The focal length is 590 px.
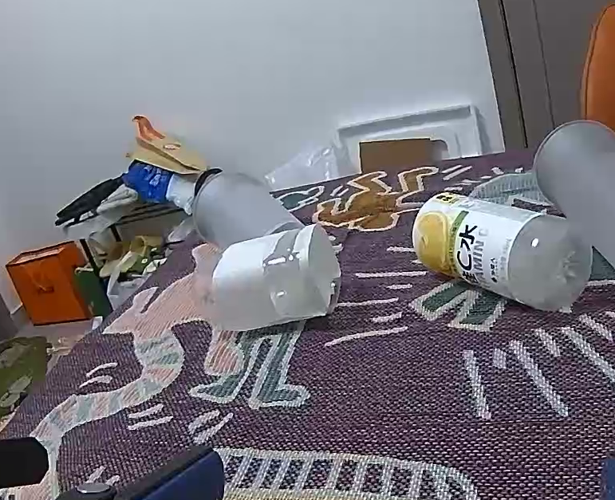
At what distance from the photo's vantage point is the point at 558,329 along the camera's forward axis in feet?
1.13

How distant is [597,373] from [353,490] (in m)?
0.15

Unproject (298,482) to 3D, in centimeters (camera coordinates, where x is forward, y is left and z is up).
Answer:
(30.3, 0.7, -12.4)

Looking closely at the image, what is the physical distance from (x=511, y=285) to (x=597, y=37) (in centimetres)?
62.3

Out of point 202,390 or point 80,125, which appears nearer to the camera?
point 202,390

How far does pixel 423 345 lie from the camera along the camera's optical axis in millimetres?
382

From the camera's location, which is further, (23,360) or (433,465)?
(23,360)

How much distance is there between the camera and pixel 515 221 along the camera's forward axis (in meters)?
0.36

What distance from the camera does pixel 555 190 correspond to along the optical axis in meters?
0.44

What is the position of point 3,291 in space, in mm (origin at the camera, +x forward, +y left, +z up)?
(2696, 1527, -166)

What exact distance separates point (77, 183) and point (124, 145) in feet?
1.02

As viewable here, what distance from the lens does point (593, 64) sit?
0.77m

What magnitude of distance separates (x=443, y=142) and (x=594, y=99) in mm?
1091

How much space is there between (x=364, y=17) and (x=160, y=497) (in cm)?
187.0

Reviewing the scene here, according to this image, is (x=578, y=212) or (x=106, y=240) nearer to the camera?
(x=578, y=212)

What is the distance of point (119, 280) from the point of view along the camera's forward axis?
2.00m

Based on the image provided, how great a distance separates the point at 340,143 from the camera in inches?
77.26

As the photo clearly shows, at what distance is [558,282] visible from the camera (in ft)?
1.15

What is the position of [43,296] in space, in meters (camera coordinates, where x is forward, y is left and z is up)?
(2.545, 1.221, -0.182)

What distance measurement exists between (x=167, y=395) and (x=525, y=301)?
260 mm

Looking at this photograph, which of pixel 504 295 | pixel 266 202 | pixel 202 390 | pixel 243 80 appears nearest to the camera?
pixel 504 295

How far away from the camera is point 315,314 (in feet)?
1.44

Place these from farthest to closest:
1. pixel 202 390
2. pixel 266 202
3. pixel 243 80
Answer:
pixel 243 80 > pixel 266 202 > pixel 202 390
